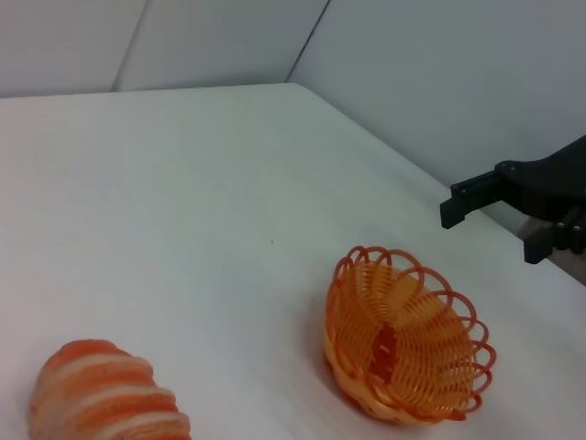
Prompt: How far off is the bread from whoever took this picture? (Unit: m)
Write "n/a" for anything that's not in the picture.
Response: The bread appears at a camera distance of 0.275 m.

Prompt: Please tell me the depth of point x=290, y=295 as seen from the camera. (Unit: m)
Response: The scene depth at point x=290, y=295 is 0.490 m.

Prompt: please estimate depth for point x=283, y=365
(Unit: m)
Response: The scene depth at point x=283, y=365 is 0.420 m.

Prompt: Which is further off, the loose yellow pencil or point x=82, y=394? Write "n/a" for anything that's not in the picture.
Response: n/a

